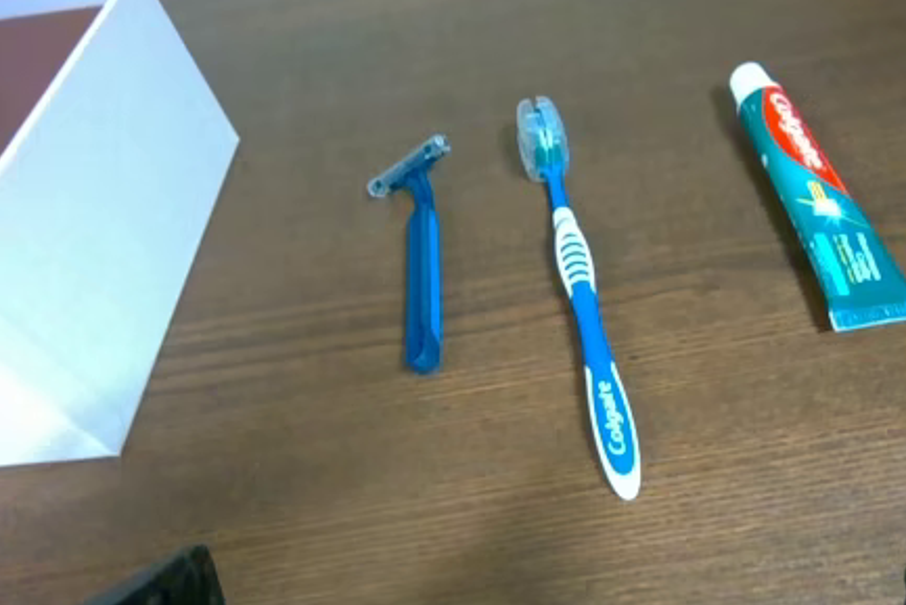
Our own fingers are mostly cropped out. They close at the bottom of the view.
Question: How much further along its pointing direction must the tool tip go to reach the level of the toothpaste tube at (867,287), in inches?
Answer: 6.2 inches.

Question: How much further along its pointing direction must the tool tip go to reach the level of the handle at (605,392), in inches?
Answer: 5.3 inches.

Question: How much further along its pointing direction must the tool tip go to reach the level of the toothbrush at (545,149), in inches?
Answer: 9.4 inches.

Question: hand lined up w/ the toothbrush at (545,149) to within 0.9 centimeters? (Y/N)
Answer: N.

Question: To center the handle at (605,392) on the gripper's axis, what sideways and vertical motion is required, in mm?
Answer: Right by 20 millimeters, down by 44 millimeters.

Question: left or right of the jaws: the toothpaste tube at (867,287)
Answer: Right.

